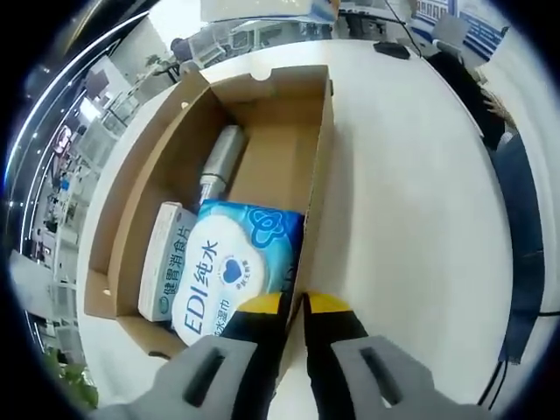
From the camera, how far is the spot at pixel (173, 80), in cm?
Approximately 219.3 cm

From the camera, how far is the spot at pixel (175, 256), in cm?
Approximately 14.5 cm

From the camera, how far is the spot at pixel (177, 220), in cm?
Approximately 14.7 cm

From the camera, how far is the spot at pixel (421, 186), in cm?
Approximately 16.7 cm

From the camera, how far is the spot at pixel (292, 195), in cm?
Approximately 19.4 cm

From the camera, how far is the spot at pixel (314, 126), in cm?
Approximately 22.5 cm

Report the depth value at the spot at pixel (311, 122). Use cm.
Approximately 22.0 cm

